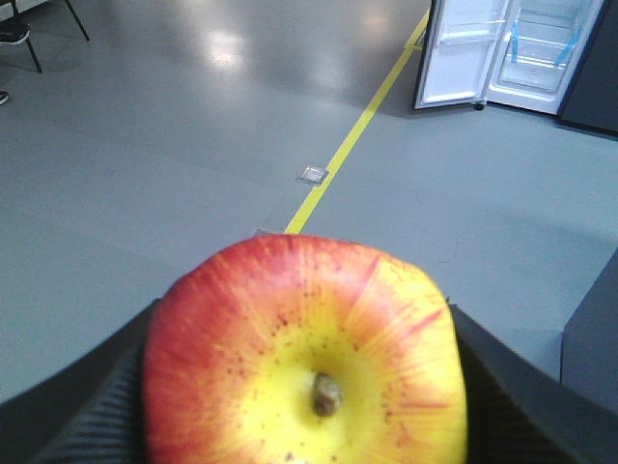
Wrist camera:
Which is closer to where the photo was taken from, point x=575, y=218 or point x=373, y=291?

Point x=373, y=291.

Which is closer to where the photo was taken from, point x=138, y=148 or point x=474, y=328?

Point x=474, y=328.

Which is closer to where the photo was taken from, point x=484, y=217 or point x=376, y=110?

Point x=484, y=217.

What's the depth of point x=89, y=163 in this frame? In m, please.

Approx. 2.10 meters.

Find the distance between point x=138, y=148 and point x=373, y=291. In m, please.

Approx. 2.26 meters.

